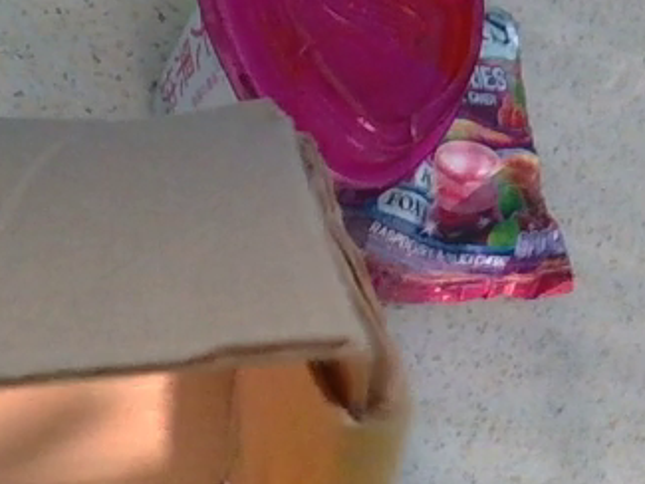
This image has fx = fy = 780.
What is the depth value of the spot at pixel (32, 10)? [mm] Format: JSON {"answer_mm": 292}
At what distance from the camera does the pink round lid @ (342, 4) appear? [mm] Format: JSON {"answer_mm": 230}
depth from camera for the spot at pixel (330, 139)
[mm] Format: JSON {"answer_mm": 222}
How far is the red snack packet @ (463, 215) away from the pink round lid @ (342, 4)? [mm] Format: JSON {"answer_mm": 140}
